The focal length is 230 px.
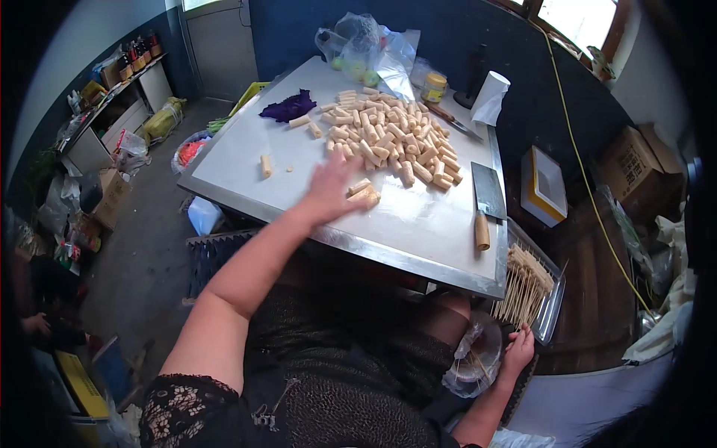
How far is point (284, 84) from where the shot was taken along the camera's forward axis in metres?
0.723

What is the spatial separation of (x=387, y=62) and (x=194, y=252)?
0.955 metres

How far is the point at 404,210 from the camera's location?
49.7cm

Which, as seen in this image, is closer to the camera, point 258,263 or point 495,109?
point 258,263

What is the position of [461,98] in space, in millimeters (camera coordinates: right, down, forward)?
(427, -478, 768)

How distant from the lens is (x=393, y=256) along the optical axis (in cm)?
44.3

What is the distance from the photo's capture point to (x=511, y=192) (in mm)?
859

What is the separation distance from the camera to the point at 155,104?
3.794ft

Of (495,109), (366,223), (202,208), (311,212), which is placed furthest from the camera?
(202,208)

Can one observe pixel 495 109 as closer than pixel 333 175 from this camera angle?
No

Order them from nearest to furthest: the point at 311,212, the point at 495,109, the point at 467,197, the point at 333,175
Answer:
the point at 311,212 < the point at 333,175 < the point at 467,197 < the point at 495,109

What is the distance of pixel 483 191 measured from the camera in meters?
0.548

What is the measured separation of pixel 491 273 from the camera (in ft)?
1.443

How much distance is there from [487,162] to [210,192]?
30.81 inches

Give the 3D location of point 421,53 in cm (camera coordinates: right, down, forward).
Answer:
(27.1, -66.7, 73.5)

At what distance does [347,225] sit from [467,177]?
14.13 inches

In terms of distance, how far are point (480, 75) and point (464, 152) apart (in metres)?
0.421

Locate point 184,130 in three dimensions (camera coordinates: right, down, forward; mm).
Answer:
(-1309, -662, 1307)

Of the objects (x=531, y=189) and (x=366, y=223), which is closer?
(x=366, y=223)

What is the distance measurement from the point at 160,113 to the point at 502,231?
204.5cm

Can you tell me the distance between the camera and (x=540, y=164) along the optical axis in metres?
0.902

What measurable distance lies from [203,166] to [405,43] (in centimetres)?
85.4

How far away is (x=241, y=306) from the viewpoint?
0.284 metres
